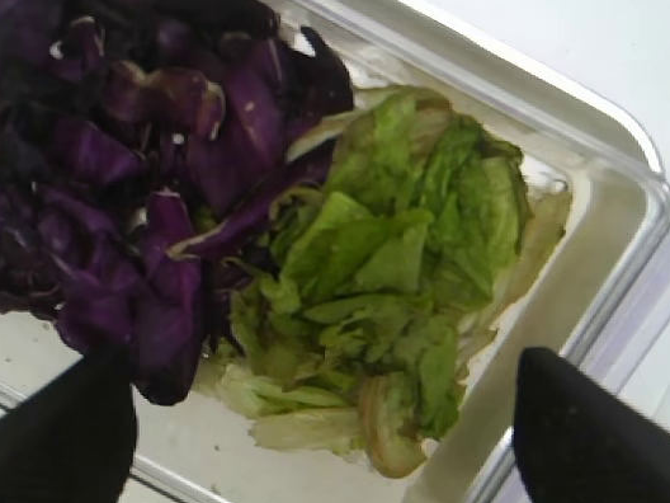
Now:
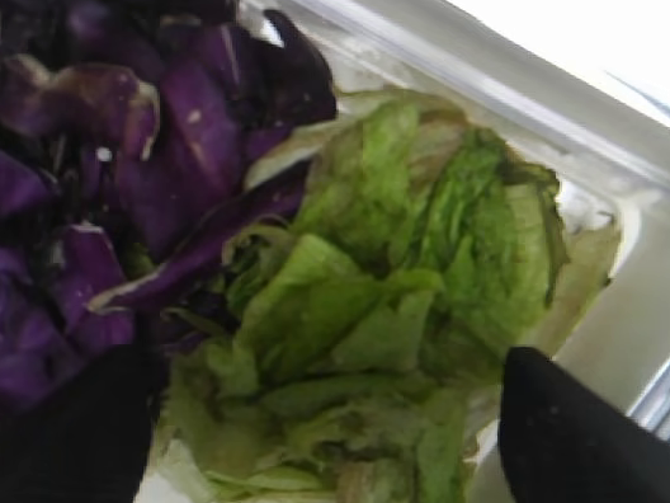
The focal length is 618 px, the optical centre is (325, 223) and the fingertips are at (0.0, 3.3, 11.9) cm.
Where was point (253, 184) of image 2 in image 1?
[292, 159]
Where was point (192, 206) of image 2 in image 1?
[246, 176]
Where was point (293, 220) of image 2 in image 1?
[323, 183]
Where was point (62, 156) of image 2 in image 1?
[148, 140]
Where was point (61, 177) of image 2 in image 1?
[147, 155]
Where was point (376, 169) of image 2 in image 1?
[385, 143]
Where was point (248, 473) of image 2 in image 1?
[289, 382]
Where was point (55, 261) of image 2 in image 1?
[140, 222]
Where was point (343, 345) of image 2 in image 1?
[363, 269]
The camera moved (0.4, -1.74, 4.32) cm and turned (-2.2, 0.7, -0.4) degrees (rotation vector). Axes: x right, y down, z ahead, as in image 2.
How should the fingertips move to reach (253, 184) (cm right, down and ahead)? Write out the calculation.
Match in image 1: (292, 159)
Lens distortion: small
Without the rotation = (292, 159) rotated by (2.2, -0.7, 0.4) degrees = (285, 135)
Parallax in y = 135 - 184 = -49 px
Pixels from centre = 135 - 223 = -88 px
Depth = (focal length · move down - pixels from centre · move ahead) / parallax = (618 · (-1.74) - (-88) · 4.32) / (-49) = (-1075.32 - (-380.16)) / (-49) = -695.16 / (-49) = 14.2 cm
Right of the camera = (x - centre x) · depth / focal length = (253 - 325) · 14.2 / 618 = -1.7 cm
Down from the camera = (y - centre y) · depth / focal length = (184 - 223) · 14.2 / 618 = -0.9 cm
From the fingertips = (right, down, depth) - fingertips = (-1.7, -0.9, 14.2) - (0.0, 3.3, 11.9) = (-1.7, -4.2, 2.3) cm
Between the fingers? no
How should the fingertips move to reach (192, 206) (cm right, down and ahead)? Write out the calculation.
Match in image 1: (246, 176)
Lens distortion: small
Without the rotation = (246, 176) rotated by (2.2, -0.7, 0.4) degrees = (238, 151)
Parallax in y = 151 - 206 = -55 px
Pixels from centre = 151 - 223 = -72 px
Depth = (focal length · move down - pixels from centre · move ahead) / parallax = (618 · (-1.74) - (-72) · 4.32) / (-55) = (-1075.32 - (-311.04)) / (-55) = -764.28 / (-55) = 13.9 cm
Right of the camera = (x - centre x) · depth / focal length = (192 - 325) · 13.9 / 618 = -3.0 cm
Down from the camera = (y - centre y) · depth / focal length = (206 - 223) · 13.9 / 618 = -0.4 cm
From the fingertips = (right, down, depth) - fingertips = (-3.0, -0.4, 13.9) - (0.0, 3.3, 11.9) = (-3.0, -3.7, 2.0) cm
Between the fingers? no
